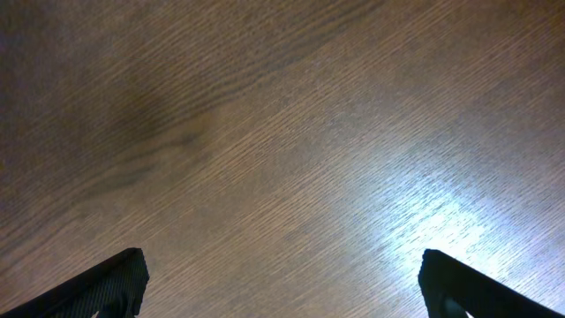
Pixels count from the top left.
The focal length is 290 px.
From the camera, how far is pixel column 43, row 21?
193 millimeters.
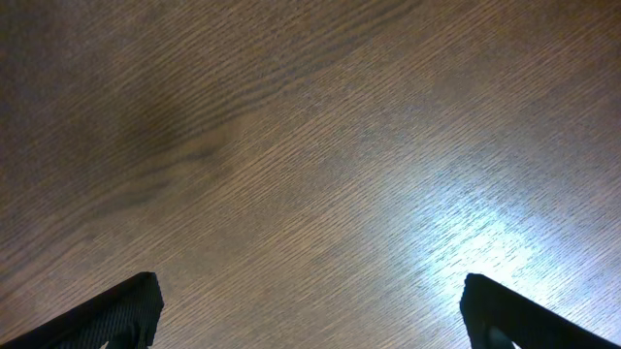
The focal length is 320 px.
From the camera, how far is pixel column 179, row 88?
200 millimeters.
